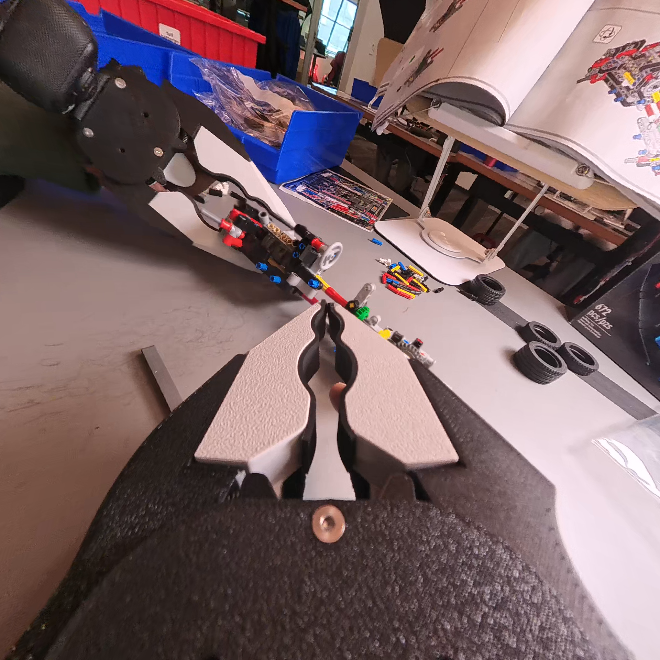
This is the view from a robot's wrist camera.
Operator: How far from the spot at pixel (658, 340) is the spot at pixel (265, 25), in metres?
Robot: 3.675
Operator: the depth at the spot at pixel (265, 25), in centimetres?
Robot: 252.0
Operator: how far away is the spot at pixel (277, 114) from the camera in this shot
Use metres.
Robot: 0.492
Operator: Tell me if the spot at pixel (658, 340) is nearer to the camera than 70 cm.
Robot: yes
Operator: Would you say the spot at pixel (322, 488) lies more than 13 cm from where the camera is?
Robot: yes
